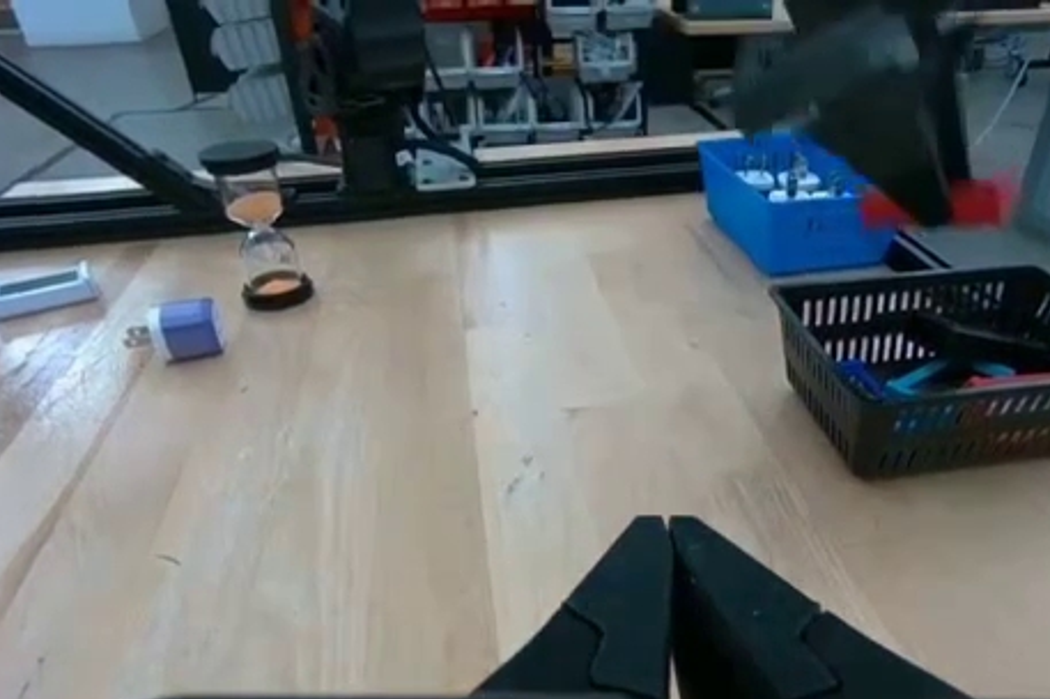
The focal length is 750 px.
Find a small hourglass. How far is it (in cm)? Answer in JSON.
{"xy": [237, 162], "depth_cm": 44.4}
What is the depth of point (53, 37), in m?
4.52
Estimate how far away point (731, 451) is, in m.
0.36
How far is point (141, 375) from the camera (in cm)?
42.8
